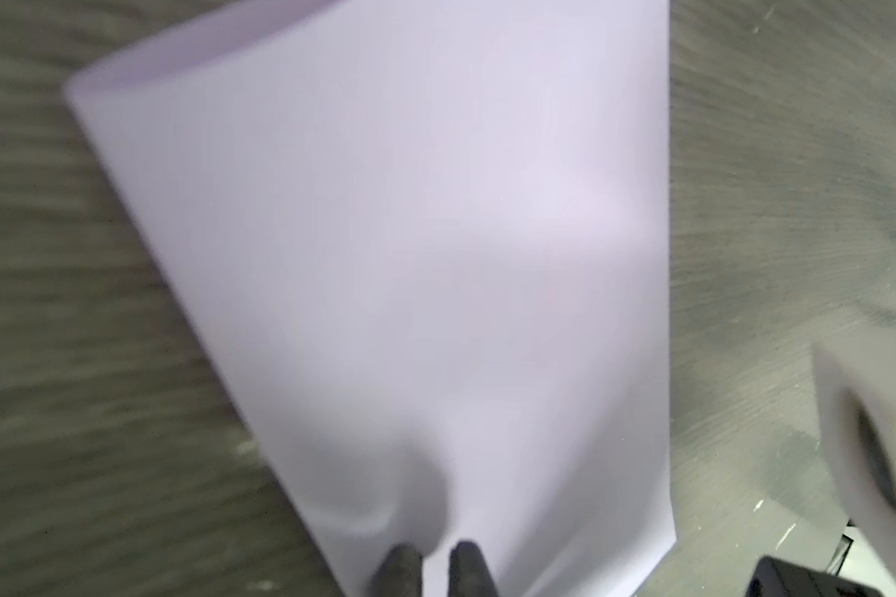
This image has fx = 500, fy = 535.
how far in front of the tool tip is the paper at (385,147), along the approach ~0.2in
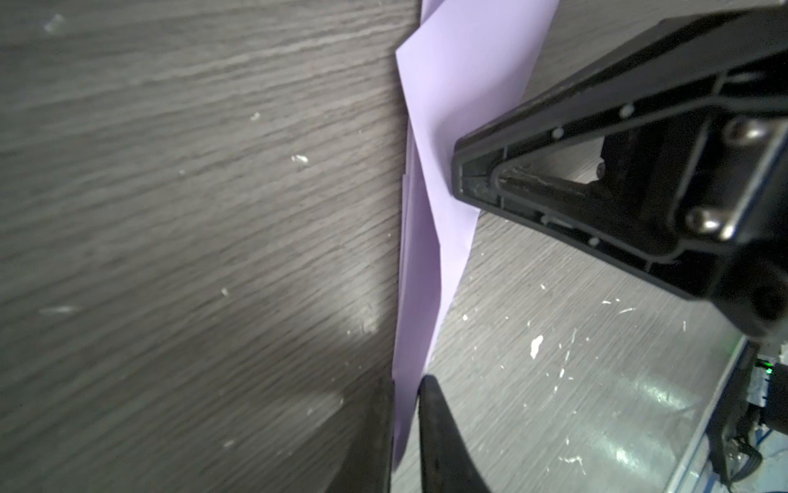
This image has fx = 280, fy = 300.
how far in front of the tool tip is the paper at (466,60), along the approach ~2.3in
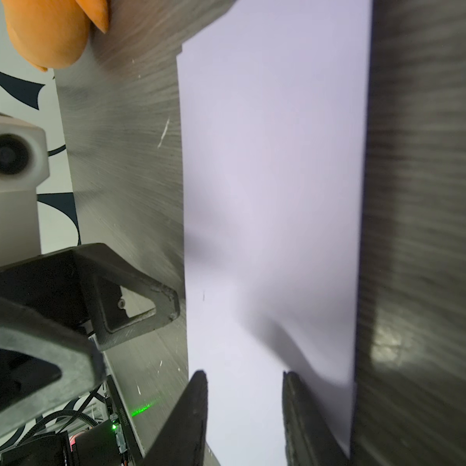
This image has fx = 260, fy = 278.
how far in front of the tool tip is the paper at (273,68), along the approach ~1.1in
